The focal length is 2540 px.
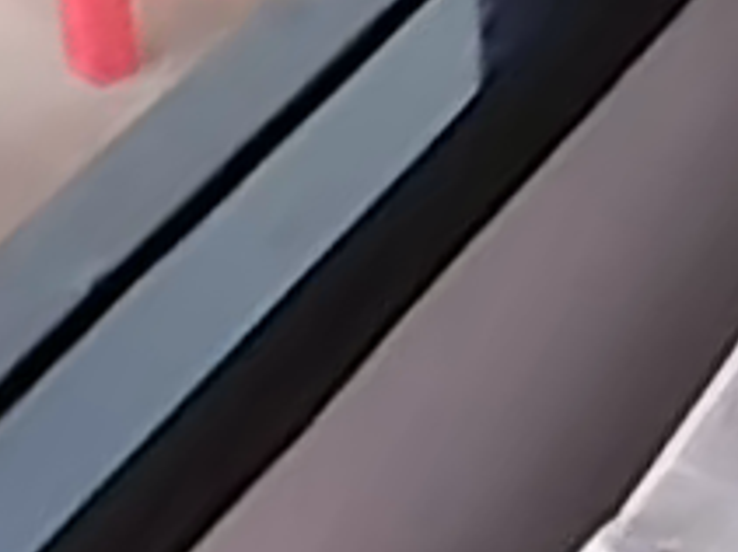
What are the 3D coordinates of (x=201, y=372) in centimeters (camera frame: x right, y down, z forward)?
(-5.7, 3.3, 86.3)

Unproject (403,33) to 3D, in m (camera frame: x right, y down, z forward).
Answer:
(0.013, -0.089, 0.934)

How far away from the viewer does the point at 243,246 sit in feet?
2.829

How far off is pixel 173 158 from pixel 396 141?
80 millimetres

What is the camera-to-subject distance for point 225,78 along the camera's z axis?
0.920 metres

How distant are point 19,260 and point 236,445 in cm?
10.0

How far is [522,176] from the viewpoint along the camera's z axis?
1.021 metres

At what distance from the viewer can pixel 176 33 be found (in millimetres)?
2382

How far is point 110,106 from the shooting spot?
2.405 m

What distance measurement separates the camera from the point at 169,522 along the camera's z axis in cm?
87.0

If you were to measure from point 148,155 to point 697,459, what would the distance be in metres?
0.225

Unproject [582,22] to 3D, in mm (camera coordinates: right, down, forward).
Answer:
(86, -102, 1019)

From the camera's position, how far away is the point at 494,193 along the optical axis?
1003mm

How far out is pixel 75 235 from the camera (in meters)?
0.872

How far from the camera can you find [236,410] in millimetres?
881
